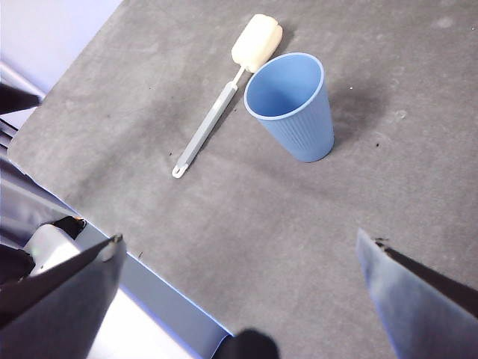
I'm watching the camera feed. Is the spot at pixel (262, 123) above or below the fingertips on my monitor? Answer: Above.
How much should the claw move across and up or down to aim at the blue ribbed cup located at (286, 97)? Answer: 4.9 cm to the right / 1.9 cm up.
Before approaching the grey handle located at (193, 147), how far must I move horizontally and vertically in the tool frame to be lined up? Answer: 7.5 cm to the left / 6.4 cm down.
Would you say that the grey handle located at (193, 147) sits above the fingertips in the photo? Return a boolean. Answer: True.
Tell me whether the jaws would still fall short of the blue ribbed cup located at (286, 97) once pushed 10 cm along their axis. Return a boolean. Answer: True
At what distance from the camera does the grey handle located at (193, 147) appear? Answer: 49.4 cm.
